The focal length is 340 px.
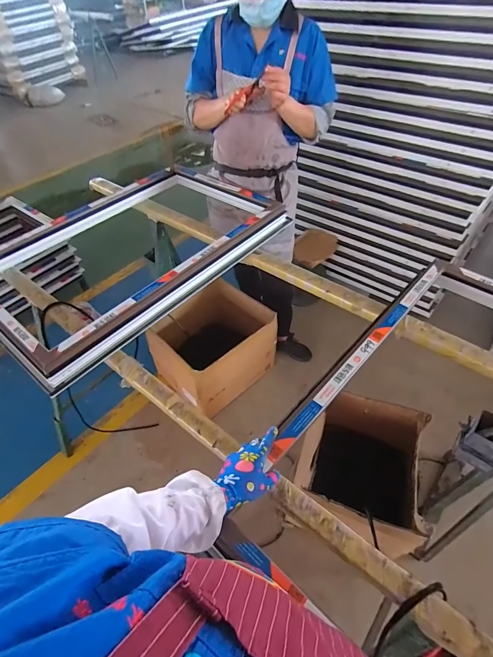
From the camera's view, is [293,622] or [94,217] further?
[94,217]

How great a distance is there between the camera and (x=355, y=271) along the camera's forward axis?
219.3cm

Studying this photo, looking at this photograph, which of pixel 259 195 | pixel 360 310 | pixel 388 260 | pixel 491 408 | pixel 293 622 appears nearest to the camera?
pixel 293 622

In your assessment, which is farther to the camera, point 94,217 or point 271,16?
point 94,217

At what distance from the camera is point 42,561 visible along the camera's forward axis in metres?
0.19

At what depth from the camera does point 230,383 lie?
1609 millimetres

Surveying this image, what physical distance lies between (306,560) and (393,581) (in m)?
0.95

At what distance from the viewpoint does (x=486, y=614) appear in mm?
1197

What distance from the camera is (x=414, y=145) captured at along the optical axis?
1706 mm

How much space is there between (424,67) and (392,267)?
92.2 cm

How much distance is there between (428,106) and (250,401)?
61.44 inches

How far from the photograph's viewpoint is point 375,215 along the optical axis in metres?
1.96

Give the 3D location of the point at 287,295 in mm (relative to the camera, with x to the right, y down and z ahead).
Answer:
(215, -169, 1848)

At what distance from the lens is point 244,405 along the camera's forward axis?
1.74 meters

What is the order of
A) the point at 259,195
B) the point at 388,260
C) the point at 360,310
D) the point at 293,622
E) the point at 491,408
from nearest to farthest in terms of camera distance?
the point at 293,622, the point at 360,310, the point at 259,195, the point at 491,408, the point at 388,260

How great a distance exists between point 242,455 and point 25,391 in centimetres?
171.8

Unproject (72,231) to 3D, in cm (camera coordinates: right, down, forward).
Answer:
(-68.6, -37.7, 133.6)

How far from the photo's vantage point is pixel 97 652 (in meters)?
0.16

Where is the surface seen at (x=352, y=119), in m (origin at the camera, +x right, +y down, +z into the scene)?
(0.502, -0.987, 1.717)

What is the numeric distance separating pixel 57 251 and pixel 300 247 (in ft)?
4.89

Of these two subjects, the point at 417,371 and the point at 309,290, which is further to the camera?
the point at 417,371

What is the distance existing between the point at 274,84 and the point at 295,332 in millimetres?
1207

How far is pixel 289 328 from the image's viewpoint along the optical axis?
1.97 metres
